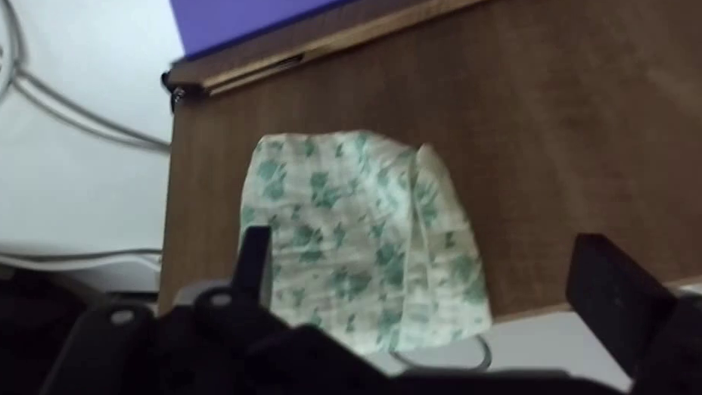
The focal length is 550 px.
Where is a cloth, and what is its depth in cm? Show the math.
Pixel: (355, 237)
Endpoints: (348, 131), (373, 354)
Span in pixels = √((373 - 348)² + (354 - 131)²) = 224 px
Real span ≈ 13.7 cm
Depth = focal length · real span / span in pixels = 550 · 13.7 / 224 = 33.6 cm
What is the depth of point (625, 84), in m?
0.324
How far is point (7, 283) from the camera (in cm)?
62.6
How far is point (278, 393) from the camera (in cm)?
9.2
